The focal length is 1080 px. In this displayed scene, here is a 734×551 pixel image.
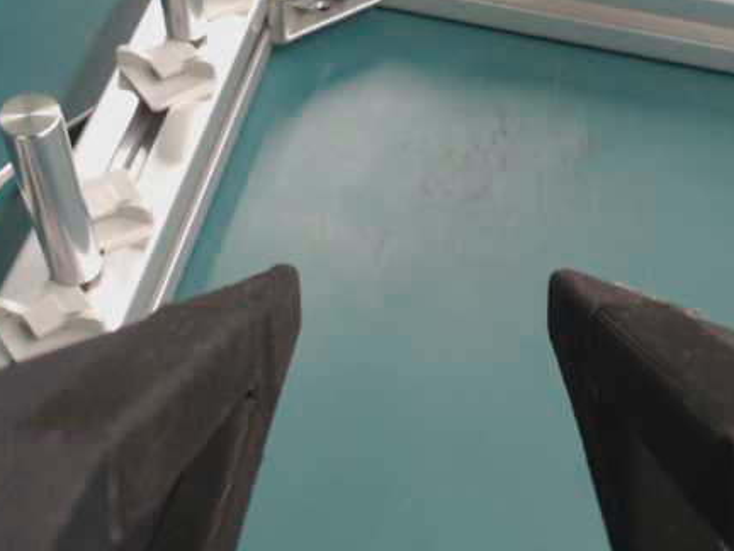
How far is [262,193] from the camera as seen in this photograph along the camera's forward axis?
12.03 inches

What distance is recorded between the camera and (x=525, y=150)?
320mm

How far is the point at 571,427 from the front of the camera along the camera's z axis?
268 millimetres

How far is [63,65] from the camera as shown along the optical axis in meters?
0.33

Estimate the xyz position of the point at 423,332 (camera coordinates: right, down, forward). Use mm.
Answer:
(15, 15, 282)

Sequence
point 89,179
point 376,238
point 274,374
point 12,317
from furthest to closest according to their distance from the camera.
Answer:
point 376,238
point 89,179
point 12,317
point 274,374

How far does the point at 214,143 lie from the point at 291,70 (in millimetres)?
48

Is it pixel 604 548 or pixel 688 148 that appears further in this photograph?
pixel 688 148

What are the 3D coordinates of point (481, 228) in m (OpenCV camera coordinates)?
(0.032, -0.013, 0.302)

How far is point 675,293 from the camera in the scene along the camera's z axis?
0.29 meters

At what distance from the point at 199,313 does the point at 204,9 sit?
0.614 ft

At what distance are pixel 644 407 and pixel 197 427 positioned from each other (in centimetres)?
4.9

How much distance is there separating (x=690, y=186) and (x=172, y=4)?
0.16 metres

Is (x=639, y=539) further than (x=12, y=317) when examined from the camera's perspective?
No

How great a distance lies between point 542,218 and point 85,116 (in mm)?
135

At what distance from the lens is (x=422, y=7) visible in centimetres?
34.7

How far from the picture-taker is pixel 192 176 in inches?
11.01

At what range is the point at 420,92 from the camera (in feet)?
1.09

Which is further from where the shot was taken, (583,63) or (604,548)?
(583,63)

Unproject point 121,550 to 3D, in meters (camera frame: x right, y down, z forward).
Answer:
(-0.020, 0.023, 0.090)

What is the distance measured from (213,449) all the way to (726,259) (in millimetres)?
205

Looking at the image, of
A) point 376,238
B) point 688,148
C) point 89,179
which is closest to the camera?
point 89,179

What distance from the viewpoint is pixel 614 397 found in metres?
0.13
